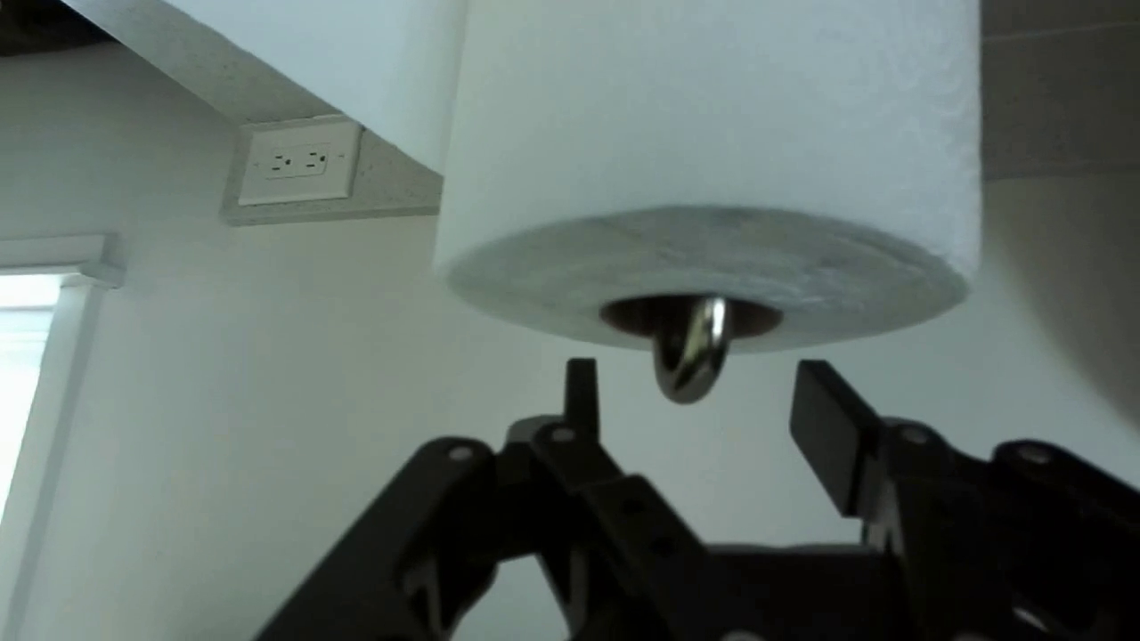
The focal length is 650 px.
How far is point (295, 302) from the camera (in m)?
0.604
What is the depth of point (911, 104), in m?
0.117
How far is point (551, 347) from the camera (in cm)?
52.0
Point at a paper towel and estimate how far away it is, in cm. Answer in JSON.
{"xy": [714, 145], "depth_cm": 10.7}
